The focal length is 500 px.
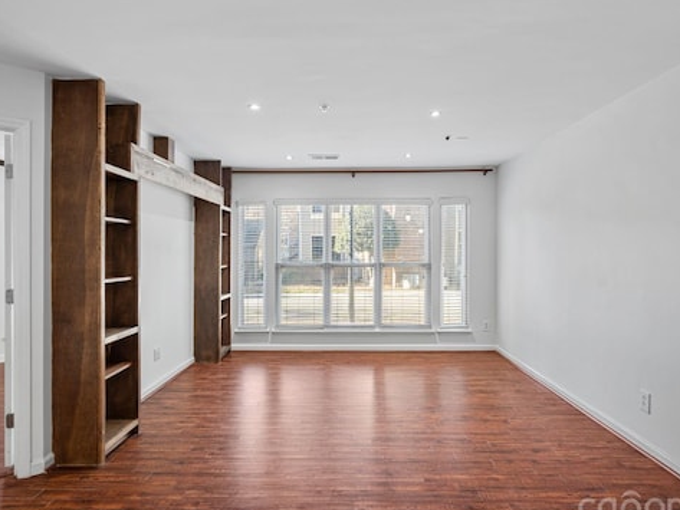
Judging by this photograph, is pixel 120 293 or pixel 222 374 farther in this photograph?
pixel 222 374

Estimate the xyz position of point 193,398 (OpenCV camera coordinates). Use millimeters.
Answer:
(-1367, 1348, 4811)

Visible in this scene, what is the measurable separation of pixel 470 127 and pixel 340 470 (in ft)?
10.1

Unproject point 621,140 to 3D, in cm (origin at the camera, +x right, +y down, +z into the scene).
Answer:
(211, -86, 356)

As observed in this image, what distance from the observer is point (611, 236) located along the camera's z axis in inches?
147

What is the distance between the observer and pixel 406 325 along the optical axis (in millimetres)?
6915

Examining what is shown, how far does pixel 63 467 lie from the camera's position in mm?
3342

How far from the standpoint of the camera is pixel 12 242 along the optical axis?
126 inches

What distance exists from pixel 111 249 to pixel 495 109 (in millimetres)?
3156

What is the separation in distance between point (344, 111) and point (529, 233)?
276cm

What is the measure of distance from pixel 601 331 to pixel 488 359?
2491 millimetres

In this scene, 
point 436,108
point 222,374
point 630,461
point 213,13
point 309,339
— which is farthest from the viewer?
point 309,339

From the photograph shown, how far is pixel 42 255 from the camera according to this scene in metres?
3.25

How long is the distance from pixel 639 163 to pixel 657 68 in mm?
676

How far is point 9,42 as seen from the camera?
276cm

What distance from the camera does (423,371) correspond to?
18.8 feet

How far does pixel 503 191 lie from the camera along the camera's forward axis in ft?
21.0

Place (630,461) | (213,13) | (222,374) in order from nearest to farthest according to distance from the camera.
(213,13), (630,461), (222,374)

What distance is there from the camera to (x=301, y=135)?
484cm

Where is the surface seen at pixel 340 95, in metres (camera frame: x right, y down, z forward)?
(0.00, -1.15, 3.56)

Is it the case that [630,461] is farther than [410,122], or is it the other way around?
[410,122]

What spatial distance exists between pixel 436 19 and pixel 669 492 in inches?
115
